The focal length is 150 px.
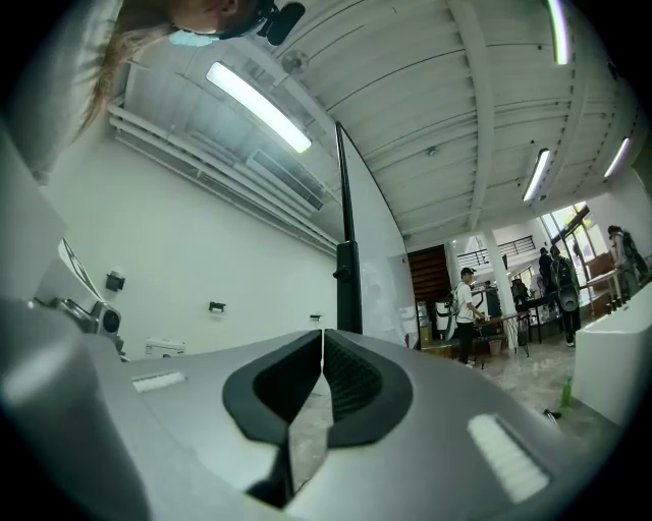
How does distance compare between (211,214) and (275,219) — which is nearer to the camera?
(211,214)

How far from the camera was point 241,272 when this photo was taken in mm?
1797

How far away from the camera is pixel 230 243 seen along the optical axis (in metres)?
1.77

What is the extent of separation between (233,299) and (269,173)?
1562 mm

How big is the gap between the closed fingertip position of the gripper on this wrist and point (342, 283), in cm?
12.5

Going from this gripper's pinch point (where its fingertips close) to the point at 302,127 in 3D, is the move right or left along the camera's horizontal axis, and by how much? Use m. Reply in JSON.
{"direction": "left", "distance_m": 0.213}

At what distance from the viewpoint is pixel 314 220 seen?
2838mm

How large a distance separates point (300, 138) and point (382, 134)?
0.89m

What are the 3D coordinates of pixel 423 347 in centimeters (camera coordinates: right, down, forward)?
(205.1, 187.6, 255.1)

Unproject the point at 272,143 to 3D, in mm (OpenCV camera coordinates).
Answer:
(-572, -1269, 1456)

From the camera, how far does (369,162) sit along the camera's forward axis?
1679mm

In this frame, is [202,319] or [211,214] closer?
[202,319]

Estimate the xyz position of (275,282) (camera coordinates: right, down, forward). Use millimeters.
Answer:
(-696, 380, 2162)

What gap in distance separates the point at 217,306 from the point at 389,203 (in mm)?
2805

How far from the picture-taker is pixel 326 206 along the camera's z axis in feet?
8.12

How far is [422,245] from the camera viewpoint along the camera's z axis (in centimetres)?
325.6

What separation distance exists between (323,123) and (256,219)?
157.3 cm

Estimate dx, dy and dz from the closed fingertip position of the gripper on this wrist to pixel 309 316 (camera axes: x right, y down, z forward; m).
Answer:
(-0.234, 0.978, 2.387)

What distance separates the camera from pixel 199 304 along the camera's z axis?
51.73 inches

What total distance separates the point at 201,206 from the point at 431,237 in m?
4.32

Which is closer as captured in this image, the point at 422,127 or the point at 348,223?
the point at 348,223

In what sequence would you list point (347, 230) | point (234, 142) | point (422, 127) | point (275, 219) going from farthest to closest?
point (275, 219) > point (234, 142) > point (422, 127) > point (347, 230)

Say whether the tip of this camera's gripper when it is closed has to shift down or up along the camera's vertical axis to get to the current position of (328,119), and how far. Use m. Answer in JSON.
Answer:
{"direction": "up", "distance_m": 1.299}

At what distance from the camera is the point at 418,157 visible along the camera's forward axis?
152.5cm

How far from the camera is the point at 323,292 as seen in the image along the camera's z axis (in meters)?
2.94

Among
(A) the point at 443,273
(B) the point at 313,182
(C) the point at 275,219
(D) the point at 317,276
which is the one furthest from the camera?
(A) the point at 443,273

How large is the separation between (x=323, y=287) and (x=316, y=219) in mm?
1325
